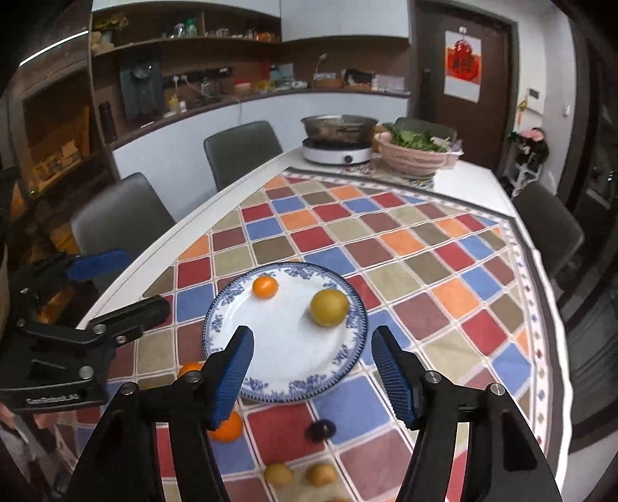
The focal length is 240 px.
After turning the printed photo 360 degrees, which side of the yellow-green fruit near (329, 307) is the orange near (230, 429) on, left or right?
(A) right
(B) left
B

With y pointing up, when moving the mouse from the yellow-green fruit near (329, 307) to the orange near (230, 429), is the vertical offset negative or positive?
(A) positive
(B) negative
B

In standard image coordinates, where y grows downward, which of the orange near (230, 429) or the yellow-green fruit near (329, 307) has the smaller y value?
(A) the orange
(B) the yellow-green fruit
B

Sweeping your eyes across this photo in one direction, from which side, left or right, should you start so that the orange near (230, 429) is seen before the yellow-green fruit near (329, 307)?
(A) right
(B) left
B

